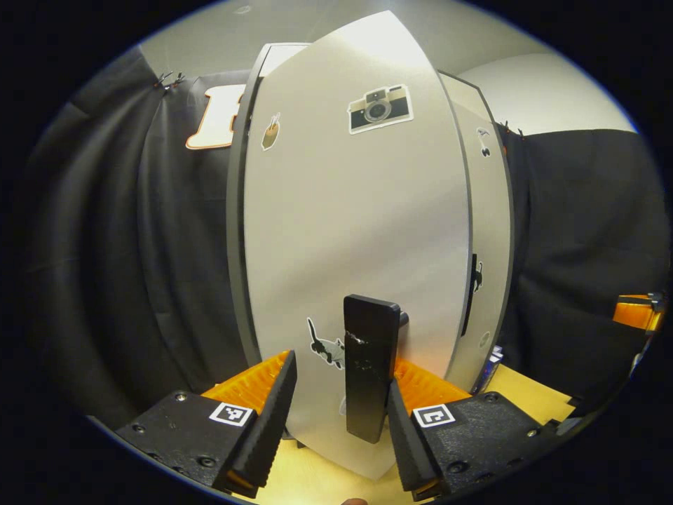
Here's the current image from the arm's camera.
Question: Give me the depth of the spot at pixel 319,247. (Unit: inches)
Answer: 5.6

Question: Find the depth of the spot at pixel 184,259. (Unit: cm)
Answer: 52.8

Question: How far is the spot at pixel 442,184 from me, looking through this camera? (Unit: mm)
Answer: 93

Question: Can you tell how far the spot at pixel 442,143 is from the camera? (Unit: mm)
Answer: 89

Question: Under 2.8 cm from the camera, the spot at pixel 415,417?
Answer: nope

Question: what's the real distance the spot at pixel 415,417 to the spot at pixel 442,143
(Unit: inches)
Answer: 5.4

